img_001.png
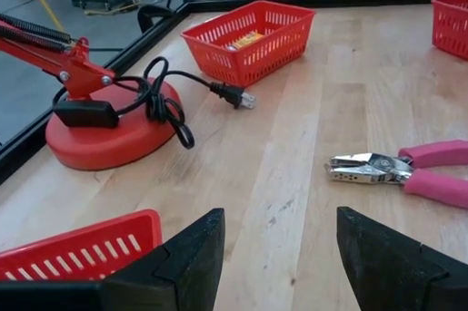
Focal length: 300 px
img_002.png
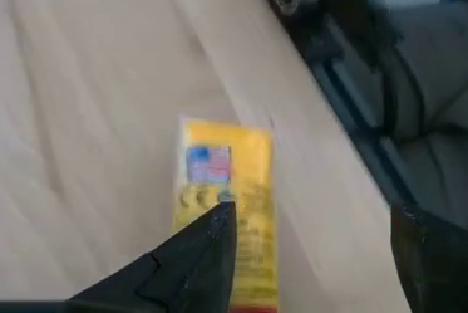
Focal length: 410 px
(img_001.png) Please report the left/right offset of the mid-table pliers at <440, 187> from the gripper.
Lining my fingers up with the mid-table pliers at <440, 187> takes a sideways move of 5 in to the right.
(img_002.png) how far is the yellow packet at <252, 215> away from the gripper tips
Distance from the fingertips to the yellow packet at <252, 215>: 1 in.
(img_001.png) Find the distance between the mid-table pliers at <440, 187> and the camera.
The depth of the mid-table pliers at <440, 187> is 9 in.
